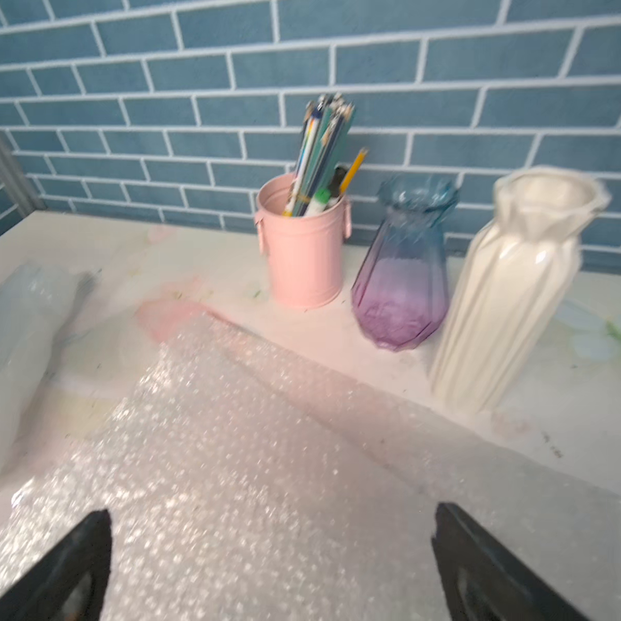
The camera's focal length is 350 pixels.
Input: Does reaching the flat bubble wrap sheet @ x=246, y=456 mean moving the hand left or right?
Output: Left.
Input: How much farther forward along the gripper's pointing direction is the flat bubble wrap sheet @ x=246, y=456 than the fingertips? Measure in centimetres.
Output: Approximately 16.4 cm.
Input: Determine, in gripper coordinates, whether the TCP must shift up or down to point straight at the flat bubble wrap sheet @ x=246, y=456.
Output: Down.
